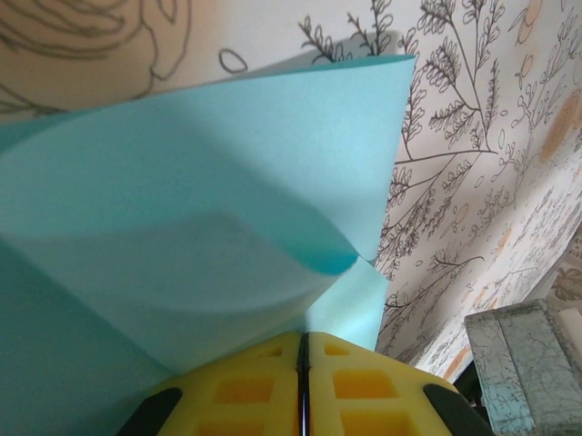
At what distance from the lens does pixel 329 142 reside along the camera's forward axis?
6.6 cm

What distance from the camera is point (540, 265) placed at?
0.39 metres

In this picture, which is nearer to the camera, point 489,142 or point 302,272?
point 302,272

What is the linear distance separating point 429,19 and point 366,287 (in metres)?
0.07

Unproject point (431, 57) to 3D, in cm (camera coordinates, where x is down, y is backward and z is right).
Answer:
(-3.6, -7.9, 3.1)

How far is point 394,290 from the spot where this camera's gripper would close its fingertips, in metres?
0.05

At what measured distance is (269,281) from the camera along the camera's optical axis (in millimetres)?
73

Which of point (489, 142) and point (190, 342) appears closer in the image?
point (190, 342)

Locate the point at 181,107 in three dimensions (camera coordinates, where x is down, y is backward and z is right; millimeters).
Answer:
(-14, -46, -15)

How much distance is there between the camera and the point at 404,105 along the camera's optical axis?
0.07 m

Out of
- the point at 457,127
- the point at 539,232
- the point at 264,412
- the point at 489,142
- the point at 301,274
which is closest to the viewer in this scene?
the point at 264,412

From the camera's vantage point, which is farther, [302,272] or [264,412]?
[302,272]

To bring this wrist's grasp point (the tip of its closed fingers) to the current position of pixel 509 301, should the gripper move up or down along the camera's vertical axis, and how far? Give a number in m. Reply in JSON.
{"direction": "down", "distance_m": 0.048}

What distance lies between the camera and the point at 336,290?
0.303 ft

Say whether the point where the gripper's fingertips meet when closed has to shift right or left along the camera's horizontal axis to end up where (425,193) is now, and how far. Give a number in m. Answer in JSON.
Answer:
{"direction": "right", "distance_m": 0.038}

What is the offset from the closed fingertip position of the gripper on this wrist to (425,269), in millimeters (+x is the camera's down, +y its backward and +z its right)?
(-15, -44, 49)

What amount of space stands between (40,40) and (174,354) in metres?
0.05

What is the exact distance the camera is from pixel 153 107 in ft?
0.14

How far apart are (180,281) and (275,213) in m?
0.02

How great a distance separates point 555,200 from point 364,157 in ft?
0.89

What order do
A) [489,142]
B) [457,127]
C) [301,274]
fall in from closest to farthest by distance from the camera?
[301,274] → [457,127] → [489,142]

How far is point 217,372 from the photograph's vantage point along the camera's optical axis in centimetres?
6.8

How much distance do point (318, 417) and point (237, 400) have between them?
19mm

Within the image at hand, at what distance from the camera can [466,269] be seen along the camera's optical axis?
180 millimetres

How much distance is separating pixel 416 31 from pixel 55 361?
0.282 ft

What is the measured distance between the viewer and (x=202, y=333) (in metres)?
0.07

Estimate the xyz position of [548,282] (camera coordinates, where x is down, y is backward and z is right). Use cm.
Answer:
(10.2, -55.4, 40.3)
